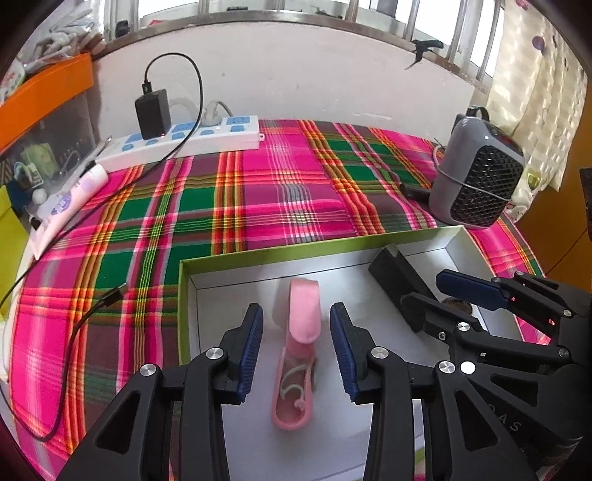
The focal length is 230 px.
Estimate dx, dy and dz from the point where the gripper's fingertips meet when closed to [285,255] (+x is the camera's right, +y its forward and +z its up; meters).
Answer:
(-0.006, 0.014, 0.032)

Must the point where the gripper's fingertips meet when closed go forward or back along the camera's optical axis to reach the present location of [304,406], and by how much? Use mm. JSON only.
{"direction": "back", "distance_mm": 32}

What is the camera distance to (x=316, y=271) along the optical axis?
16.8cm

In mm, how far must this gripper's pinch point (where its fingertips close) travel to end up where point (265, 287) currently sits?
36

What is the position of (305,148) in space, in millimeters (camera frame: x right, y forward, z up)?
(13, 296, 144)

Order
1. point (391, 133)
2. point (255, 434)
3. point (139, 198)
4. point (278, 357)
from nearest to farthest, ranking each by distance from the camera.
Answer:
point (255, 434) < point (278, 357) < point (139, 198) < point (391, 133)

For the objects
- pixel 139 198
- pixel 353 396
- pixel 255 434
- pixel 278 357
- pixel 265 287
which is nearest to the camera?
pixel 353 396

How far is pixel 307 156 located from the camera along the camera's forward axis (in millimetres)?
282

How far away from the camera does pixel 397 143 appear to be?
14.25 inches

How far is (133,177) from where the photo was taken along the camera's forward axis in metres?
0.230

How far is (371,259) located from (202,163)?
22.3cm

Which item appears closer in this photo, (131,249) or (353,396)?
(353,396)

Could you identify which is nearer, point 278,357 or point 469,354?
point 469,354

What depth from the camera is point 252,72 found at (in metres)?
0.322

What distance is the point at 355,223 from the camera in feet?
0.689

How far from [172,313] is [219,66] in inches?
16.47

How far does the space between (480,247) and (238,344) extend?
281 millimetres

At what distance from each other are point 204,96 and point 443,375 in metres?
0.493

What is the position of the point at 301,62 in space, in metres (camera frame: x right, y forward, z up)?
(0.010, 0.320, 0.356)

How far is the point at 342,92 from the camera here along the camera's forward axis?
380mm

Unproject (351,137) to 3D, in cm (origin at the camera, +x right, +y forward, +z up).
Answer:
(9.5, 34.5, 19.5)

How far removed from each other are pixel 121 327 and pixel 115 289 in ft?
0.096

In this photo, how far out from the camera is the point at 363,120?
0.435 meters

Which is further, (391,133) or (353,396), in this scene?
(391,133)

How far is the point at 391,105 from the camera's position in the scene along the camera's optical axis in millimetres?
407

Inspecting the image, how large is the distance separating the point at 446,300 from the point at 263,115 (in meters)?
0.439

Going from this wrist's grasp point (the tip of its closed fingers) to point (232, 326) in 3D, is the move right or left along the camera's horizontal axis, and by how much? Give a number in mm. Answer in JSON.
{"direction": "left", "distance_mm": 40}
